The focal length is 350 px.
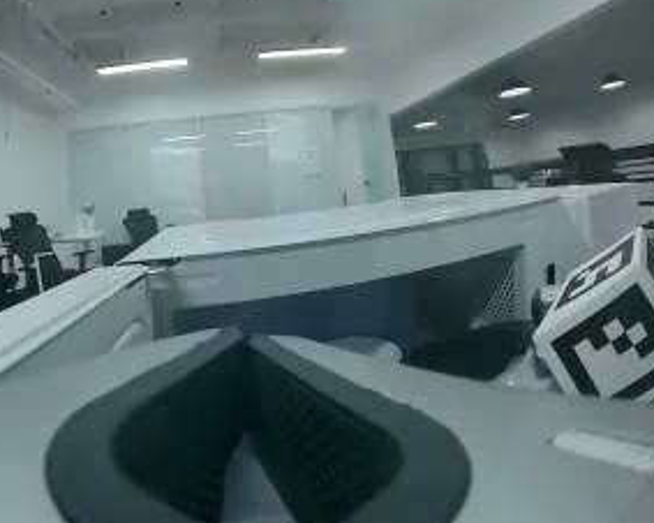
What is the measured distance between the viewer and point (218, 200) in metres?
5.392

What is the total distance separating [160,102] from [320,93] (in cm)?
277.3

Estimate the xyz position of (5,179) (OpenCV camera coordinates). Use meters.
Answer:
(-3.960, -0.796, 3.110)

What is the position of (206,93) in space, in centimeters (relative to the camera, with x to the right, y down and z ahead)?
(-192.5, -272.4, 500.8)

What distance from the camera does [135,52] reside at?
4285 mm

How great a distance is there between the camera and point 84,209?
10.781ft

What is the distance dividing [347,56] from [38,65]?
5241mm

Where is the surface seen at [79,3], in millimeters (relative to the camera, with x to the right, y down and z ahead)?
(-3118, -3226, 2897)

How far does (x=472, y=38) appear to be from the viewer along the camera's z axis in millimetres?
4059

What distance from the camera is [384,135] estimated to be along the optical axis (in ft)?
19.870

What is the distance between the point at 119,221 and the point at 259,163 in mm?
2553

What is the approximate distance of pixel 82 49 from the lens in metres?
3.800

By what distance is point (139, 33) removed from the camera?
4.030m

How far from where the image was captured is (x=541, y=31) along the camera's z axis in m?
3.110

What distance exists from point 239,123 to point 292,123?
2.982 feet

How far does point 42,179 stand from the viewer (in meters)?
3.975

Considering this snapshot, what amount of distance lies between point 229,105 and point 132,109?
1.679 metres

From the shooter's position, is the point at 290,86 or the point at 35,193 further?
the point at 290,86

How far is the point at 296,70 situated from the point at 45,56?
423.8 cm
